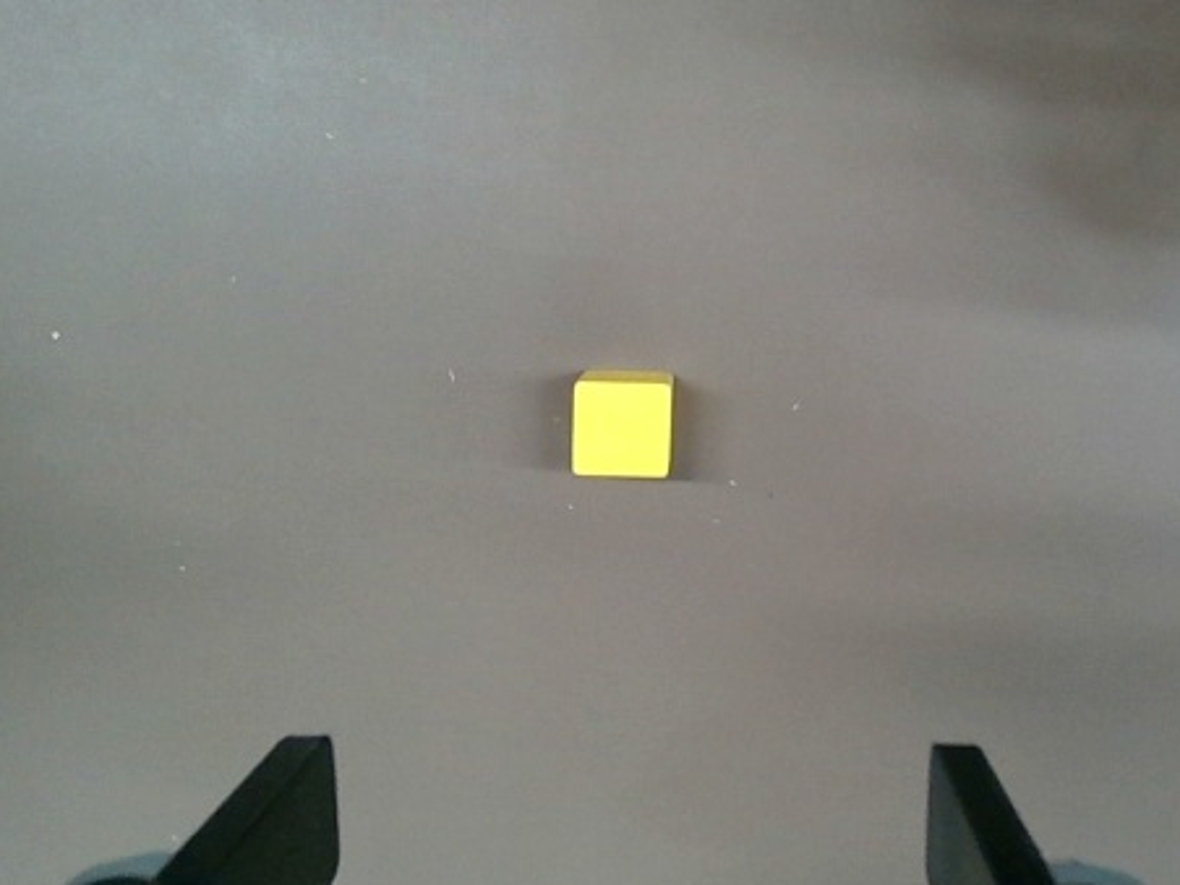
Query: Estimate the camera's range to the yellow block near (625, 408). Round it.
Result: That's 52 centimetres.
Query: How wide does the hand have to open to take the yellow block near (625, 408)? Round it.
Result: 5 centimetres wide.
